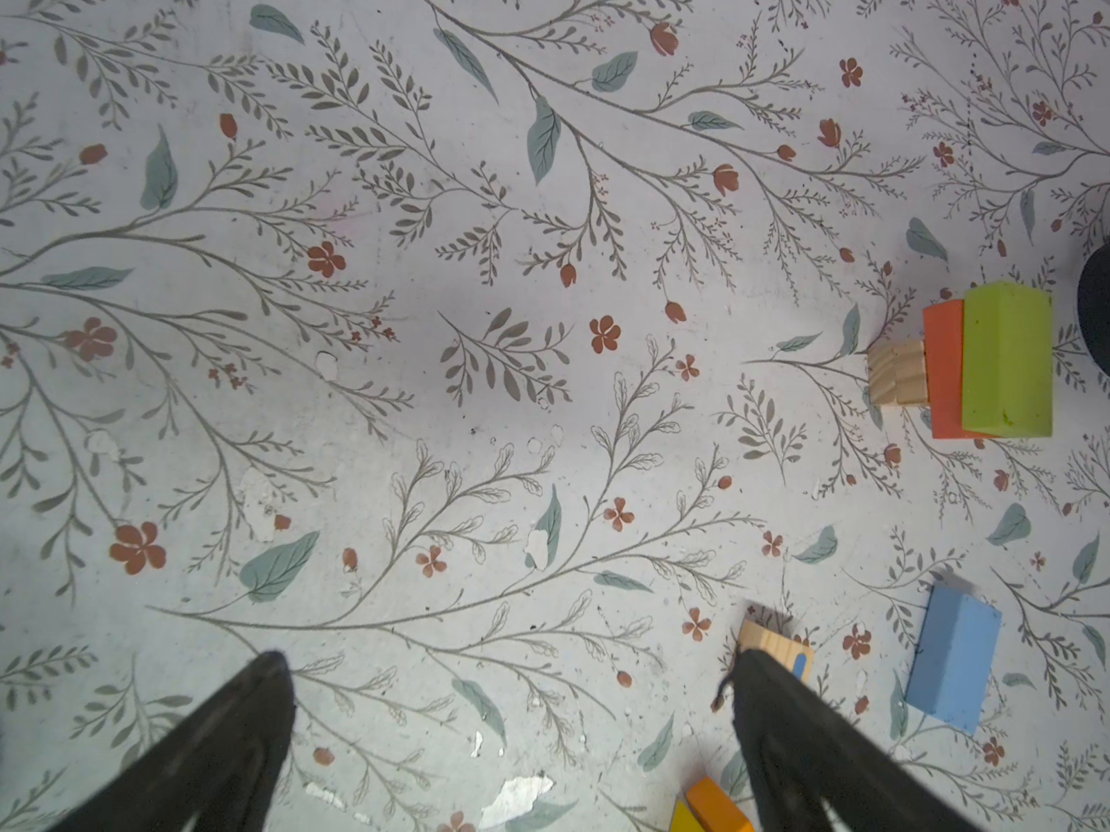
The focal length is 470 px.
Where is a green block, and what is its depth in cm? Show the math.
Position in the image: (1008, 310)
Endpoints: (1007, 282), (1007, 436)
Span in the image = 436 - 282 = 154 px
True span ≈ 6.1 cm
Distance from the camera = focal length · true span / span in the image = 470 · 6.1 / 154 = 18.6 cm
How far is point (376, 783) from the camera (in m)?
0.189
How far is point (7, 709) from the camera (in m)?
0.166
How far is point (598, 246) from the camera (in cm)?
22.8
